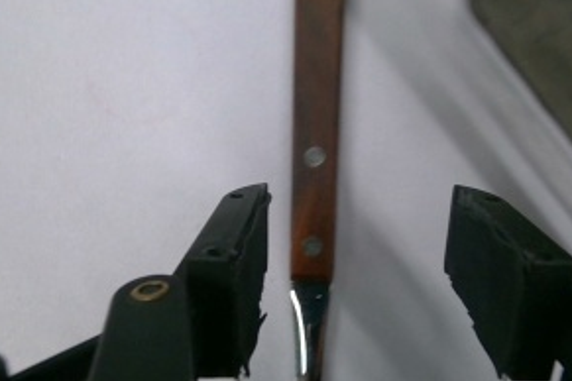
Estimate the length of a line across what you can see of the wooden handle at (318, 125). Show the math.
Real size: about 1.3 cm
Edges: (293, 125), (336, 125)
Size in the image = 336 - 293 = 43 px
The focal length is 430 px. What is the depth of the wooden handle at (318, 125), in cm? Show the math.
Depth = focal length * real size / size in the image = 430 * 1.3 / 43 = 13.0 cm
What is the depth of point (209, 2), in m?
0.142
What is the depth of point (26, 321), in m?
0.134
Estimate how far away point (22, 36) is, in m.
0.143
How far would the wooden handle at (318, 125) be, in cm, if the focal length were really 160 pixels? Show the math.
Depth = focal length * real size / size in the image = 160 * 1.3 / 43 = 4.8 cm
